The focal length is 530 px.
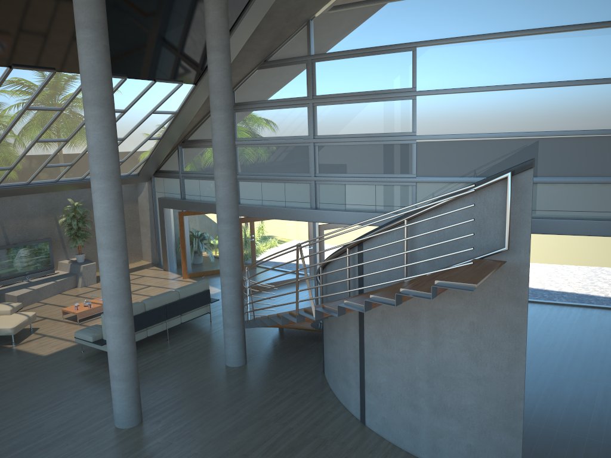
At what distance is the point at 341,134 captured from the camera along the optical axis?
39.0 feet

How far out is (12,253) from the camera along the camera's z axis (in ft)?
45.6

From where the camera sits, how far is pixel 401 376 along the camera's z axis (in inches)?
257

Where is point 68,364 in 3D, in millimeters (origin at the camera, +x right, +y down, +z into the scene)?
(-4288, 2460, 9590)

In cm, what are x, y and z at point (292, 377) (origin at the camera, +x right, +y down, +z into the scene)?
(-22, 247, 877)

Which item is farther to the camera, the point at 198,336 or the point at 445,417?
the point at 198,336

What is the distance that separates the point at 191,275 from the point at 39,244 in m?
4.17

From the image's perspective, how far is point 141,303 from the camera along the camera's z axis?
33.1 feet

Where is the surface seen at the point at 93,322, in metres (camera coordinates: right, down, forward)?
(-4.74, 2.09, 11.85)

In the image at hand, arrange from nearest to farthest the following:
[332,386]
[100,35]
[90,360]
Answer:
[100,35] → [332,386] → [90,360]

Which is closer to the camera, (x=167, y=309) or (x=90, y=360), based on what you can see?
(x=90, y=360)

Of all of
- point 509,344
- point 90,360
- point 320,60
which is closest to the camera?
point 509,344

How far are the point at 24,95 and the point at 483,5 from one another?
8.73m

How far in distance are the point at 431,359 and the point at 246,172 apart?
8.64 metres

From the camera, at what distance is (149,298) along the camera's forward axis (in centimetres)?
1036

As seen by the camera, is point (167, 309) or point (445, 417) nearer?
point (445, 417)

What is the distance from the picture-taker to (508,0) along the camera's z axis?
9.89 metres

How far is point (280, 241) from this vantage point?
46.5ft

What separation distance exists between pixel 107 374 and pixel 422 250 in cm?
610

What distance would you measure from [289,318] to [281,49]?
826 centimetres

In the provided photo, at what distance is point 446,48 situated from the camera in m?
10.5

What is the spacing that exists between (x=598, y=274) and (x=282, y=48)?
408 inches

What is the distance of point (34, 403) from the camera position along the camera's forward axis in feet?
26.8
